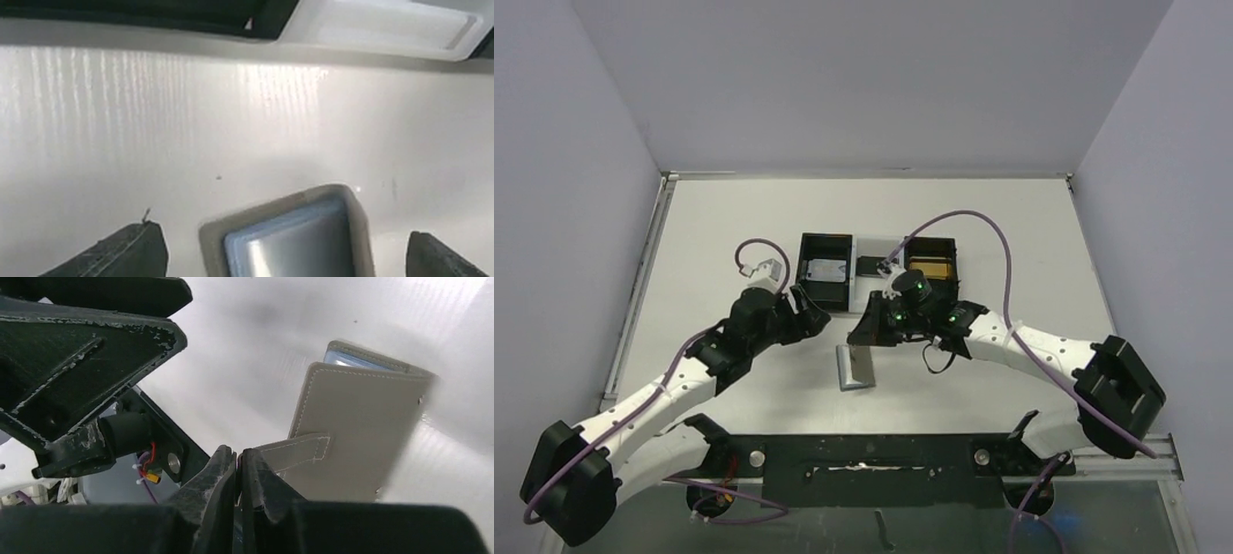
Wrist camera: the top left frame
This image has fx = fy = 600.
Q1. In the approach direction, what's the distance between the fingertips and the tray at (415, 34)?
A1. 15cm.

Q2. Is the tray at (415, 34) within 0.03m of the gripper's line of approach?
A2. Nope.

